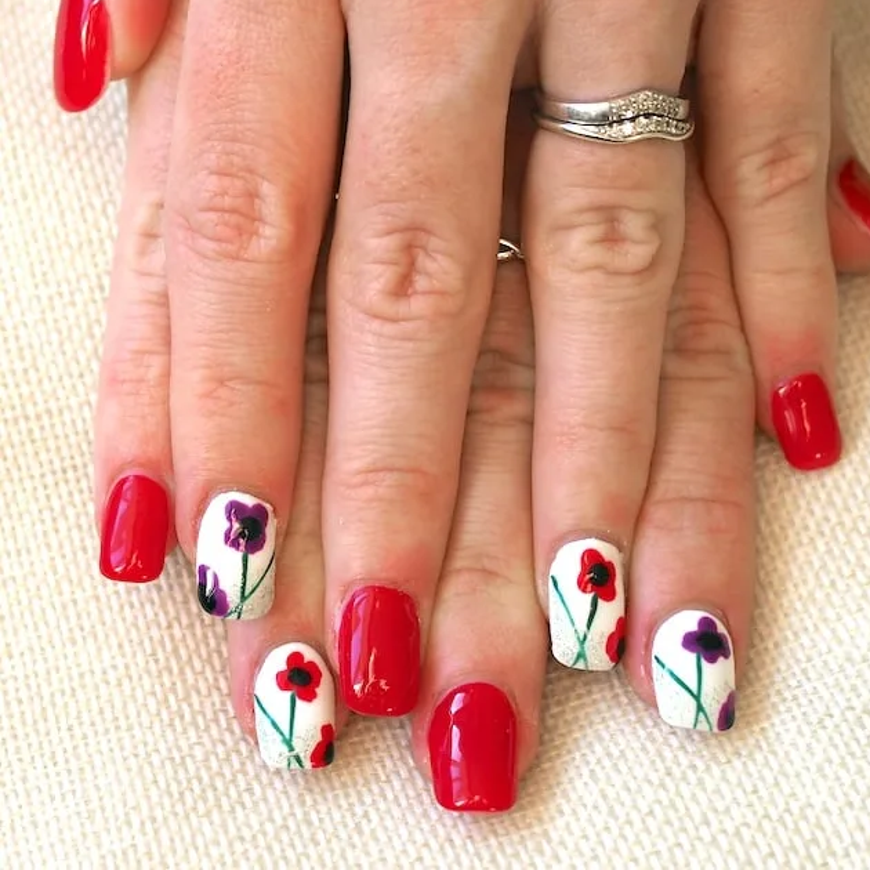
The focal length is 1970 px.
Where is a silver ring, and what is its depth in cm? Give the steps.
Pixel: (622, 129)
Edge pixels: (537, 126), (693, 130)
Apparent span = sqrt((693 - 537)**2 + (130 - 126)**2) = 156 px
Actual span ~ 2.0 cm
Distance = focal length * actual span / apparent span = 1970 * 2.0 / 156 = 25.3 cm
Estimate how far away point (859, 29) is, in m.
0.290
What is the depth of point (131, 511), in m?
0.250
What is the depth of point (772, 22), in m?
0.259
